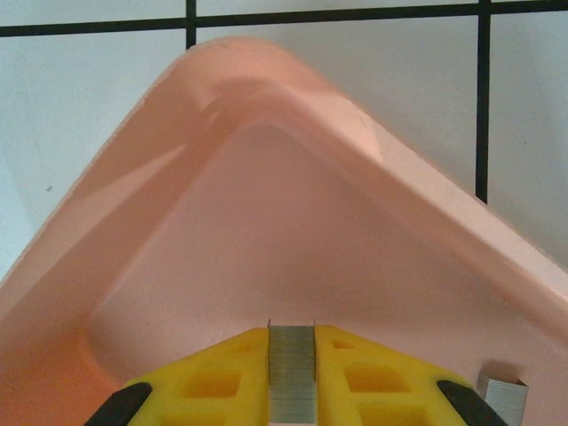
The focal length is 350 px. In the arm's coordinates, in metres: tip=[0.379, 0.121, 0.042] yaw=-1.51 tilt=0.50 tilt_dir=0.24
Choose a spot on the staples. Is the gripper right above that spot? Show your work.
Staples: pixel (292, 377)
Where the gripper would land: (291, 346)
Offset right in the image ≈ 0.001 m
Offset up in the image ≈ -0.007 m
Image right, in the arm's axes = (cos(yaw), sin(yaw)) = (cos(-1.51), sin(-1.51)) = (0.061, -0.998)
Image up, in the arm's axes = (-sin(yaw), cos(yaw)) = (0.998, 0.061)
Move = offset right × image right + offset up × image up = 0.001 × (0.061, -0.998) + (-0.007) × (0.998, 0.061) = (-0.007, -0.001) m
Goal = tip + move = (0.379, 0.121) + (-0.007, -0.001) = (0.372, 0.120) m
Length of the move = √((-0.007)² + (-0.001)²) = 0.007 m
Lined up (within 0.02 m)? 0.007 < 0.02, so yes
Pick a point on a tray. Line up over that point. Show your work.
Tray: pixel (267, 223)
Where the gripper would land: (291, 346)
Offset right in the image ≈ -0.010 m
Offset up in the image ≈ 0.033 m
Image right, in the arm's axes = (cos(yaw), sin(yaw)) = (cos(-1.51), sin(-1.51)) = (0.061, -0.998)
Image up, in the arm's axes = (-sin(yaw), cos(yaw)) = (0.998, 0.061)
Move = offset right × image right + offset up × image up = -0.010 × (0.061, -0.998) + 0.033 × (0.998, 0.061) = (0.032, 0.012) m
Goal = tip + move = (0.379, 0.121) + (0.032, 0.012) = (0.411, 0.133) m
Length of the move = √(0.032² + 0.012²) = 0.034 m
Lined up already (within 0.02 m)? 0.034 ≥ 0.02, so no
